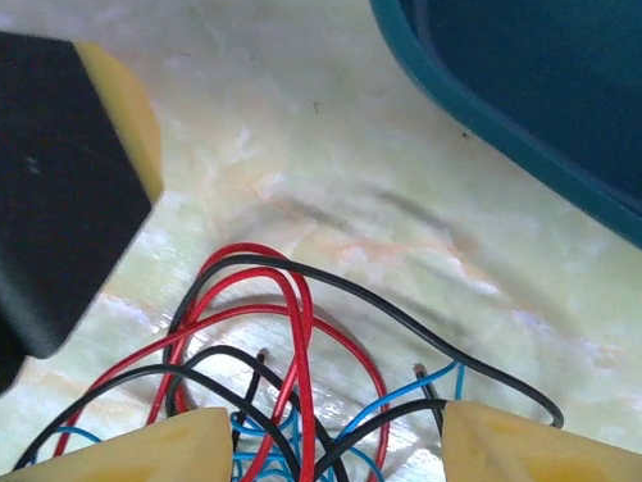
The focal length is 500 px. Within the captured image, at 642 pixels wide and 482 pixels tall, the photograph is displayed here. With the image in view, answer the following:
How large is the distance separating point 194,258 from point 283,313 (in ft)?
0.13

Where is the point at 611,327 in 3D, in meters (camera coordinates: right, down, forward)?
(0.104, 0.031, 0.176)

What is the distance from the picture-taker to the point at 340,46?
0.17 metres

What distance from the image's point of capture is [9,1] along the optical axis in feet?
0.60

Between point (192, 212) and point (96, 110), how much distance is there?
3.66 inches

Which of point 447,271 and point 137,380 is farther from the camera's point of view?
point 137,380

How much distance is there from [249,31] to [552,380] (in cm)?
16.7

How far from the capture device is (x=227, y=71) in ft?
0.58

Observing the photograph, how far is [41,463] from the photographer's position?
7.1 centimetres

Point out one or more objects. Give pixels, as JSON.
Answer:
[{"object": "cables", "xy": [300, 310]}]

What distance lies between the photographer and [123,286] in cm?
19.6

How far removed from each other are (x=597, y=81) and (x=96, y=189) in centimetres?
15.4

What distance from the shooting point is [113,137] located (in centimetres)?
9.9

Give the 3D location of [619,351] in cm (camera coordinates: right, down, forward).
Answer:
(10.8, 4.0, 17.8)

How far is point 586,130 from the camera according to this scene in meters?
0.16

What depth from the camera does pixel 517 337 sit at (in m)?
0.18

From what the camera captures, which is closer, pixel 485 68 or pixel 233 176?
pixel 485 68

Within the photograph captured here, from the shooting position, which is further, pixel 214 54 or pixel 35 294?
pixel 214 54
